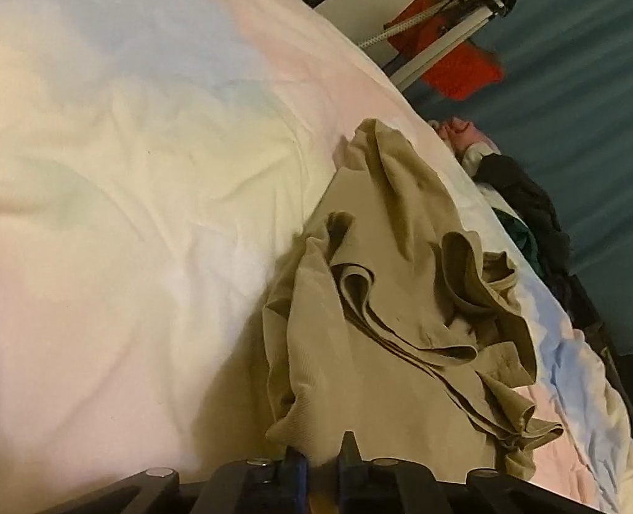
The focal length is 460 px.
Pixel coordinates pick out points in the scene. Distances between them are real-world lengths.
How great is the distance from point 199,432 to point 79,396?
51mm

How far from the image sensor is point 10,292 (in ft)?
0.450

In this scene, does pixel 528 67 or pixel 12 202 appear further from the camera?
pixel 528 67

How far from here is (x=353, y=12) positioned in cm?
163.6

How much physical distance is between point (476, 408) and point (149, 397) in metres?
0.200

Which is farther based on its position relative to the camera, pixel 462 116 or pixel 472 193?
pixel 462 116

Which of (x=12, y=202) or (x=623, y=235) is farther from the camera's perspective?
(x=623, y=235)

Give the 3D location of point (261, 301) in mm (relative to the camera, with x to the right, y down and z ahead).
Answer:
(-29, 23, 238)

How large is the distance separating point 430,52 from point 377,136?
2.895ft

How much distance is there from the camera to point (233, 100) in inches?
13.11

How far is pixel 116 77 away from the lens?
240mm

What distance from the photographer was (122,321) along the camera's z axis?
0.169 metres

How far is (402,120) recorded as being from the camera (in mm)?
640

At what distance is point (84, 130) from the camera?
0.202 meters

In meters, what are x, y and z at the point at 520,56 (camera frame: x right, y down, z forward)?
(0.751, -0.783, 1.503)

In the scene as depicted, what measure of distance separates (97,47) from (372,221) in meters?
0.240

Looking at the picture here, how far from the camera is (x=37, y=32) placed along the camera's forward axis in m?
0.203
